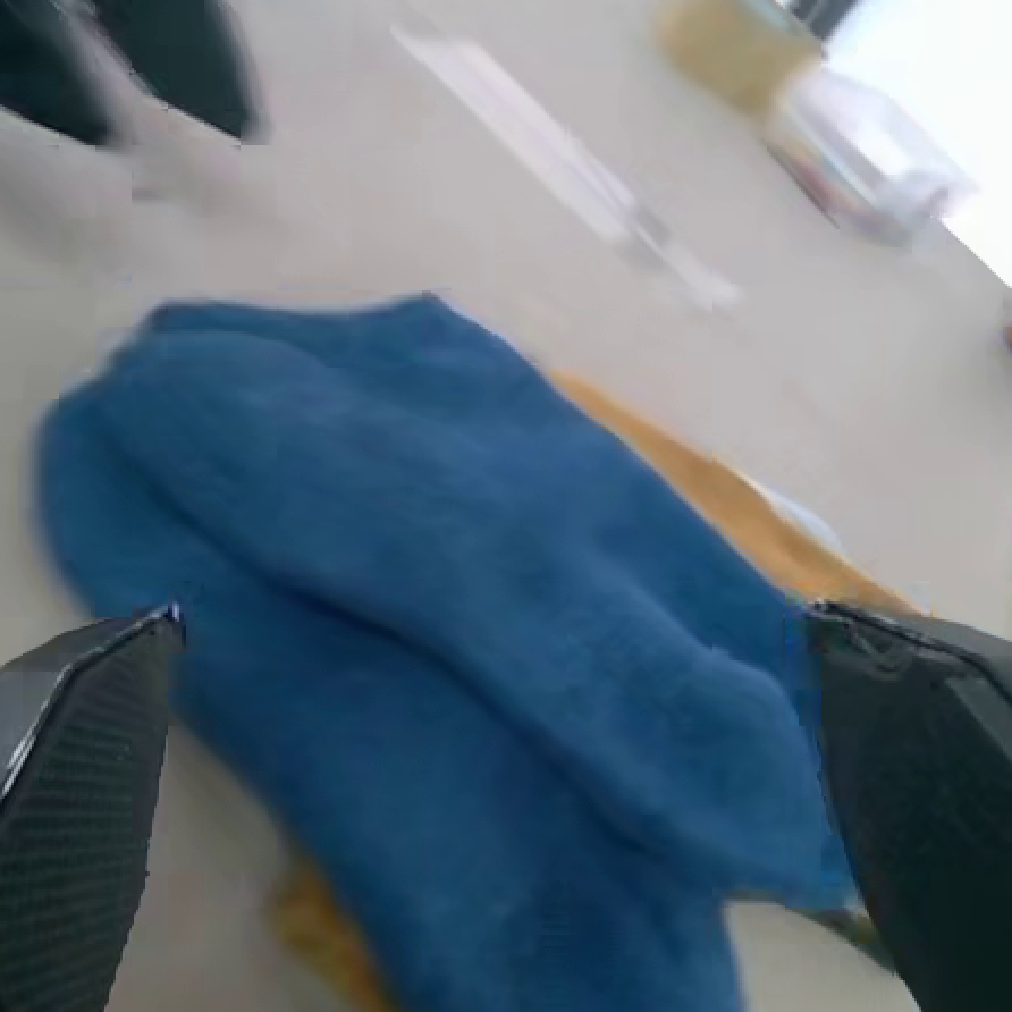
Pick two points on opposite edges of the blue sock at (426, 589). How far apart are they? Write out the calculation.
Actual size ≈ 17.1 cm
Endpoints: (203, 305), (741, 990)
Size in pixels = sqrt((741 - 203)^2 + (990 - 305)^2) = 871 px
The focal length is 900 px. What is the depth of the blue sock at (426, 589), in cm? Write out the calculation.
Distance from the camera = focal length * actual size / size in pixels = 900 * 17.1 / 871 = 17.7 cm
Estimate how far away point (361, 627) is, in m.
0.166
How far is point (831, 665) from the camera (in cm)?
9.3
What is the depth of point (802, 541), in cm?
26.4
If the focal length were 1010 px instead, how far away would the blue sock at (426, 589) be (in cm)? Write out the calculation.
Distance from the camera = focal length * actual size / size in pixels = 1010 * 17.1 / 871 = 19.8 cm
